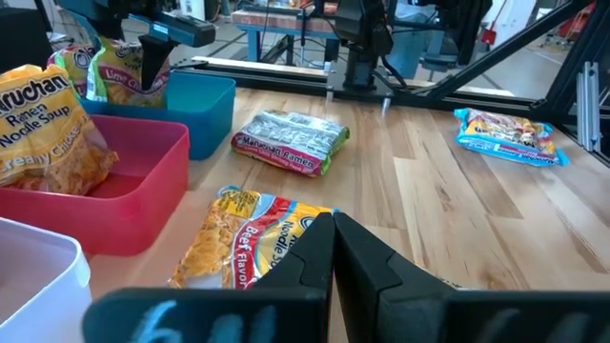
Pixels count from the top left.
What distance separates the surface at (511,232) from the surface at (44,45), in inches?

145 in

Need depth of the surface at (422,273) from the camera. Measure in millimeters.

64 mm

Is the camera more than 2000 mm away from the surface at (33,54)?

yep

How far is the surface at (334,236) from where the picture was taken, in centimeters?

9 cm

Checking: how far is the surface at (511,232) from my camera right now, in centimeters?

31 cm

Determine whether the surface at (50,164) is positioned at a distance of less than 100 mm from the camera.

nope

